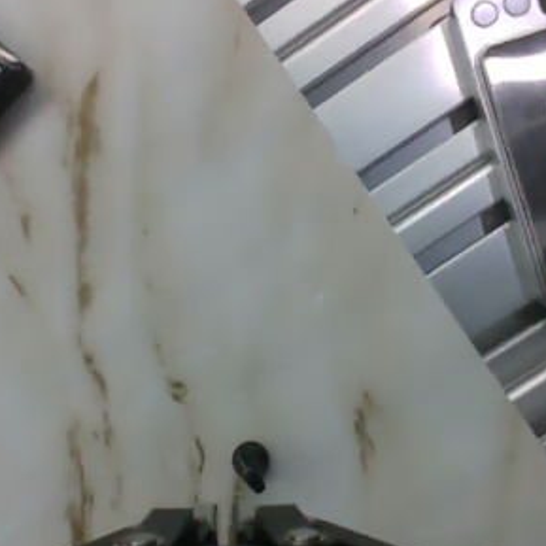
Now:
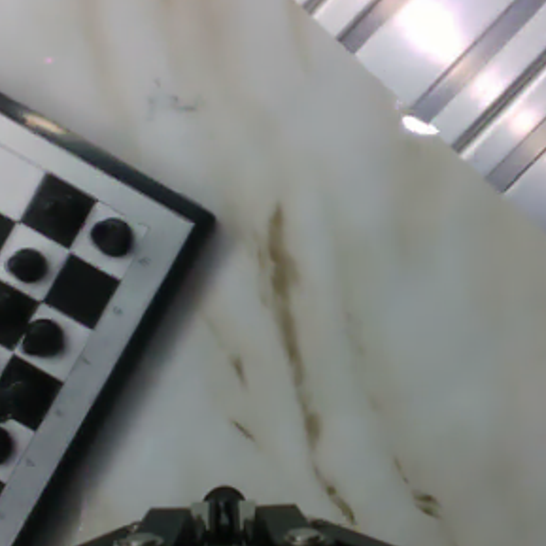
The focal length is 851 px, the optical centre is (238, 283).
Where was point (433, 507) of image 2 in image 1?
[183, 394]
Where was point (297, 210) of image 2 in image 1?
[112, 82]
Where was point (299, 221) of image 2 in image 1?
[112, 94]
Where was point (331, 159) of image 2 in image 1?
[154, 39]
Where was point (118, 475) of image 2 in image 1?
out of view
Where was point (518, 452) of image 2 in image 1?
[275, 360]
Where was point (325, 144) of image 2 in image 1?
[152, 23]
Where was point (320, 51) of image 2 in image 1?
out of view
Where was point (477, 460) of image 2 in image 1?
[234, 359]
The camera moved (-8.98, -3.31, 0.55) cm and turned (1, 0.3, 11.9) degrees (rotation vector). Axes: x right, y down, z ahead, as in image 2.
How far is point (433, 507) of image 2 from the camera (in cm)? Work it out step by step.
Match in image 1: (183, 394)
Lens distortion: small
With the camera's turn undone = (183, 394) rotated by (-1, -0.3, -11.9) degrees = (204, 419)
Shift in x = 204 − 433 = -229 px
Pixels from centre = 204 − 238 = -34 px
Depth = (focal length × move right − pixels from centre × move ahead) ÷ shift = (851 × (-8.98) − (-34) × 0.55) ÷ (-229) = (-7641.98 − (-18.7)) ÷ (-229) = -7623.28 ÷ (-229) = 33.3 cm
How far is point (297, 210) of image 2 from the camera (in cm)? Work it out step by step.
Match in image 1: (112, 82)
Lens distortion: small
With the camera's turn undone = (112, 82) rotated by (-1, -0.3, -11.9) degrees = (71, 128)
Shift in x = 71 − 297 = -226 px
Pixels from centre = 71 − 238 = -167 px
Depth = (focal length × move right − pixels from centre × move ahead) ÷ shift = (851 × (-8.98) − (-167) × 0.55) ÷ (-226) = (-7641.98 − (-91.85)) ÷ (-226) = -7550.13 ÷ (-226) = 33.4 cm
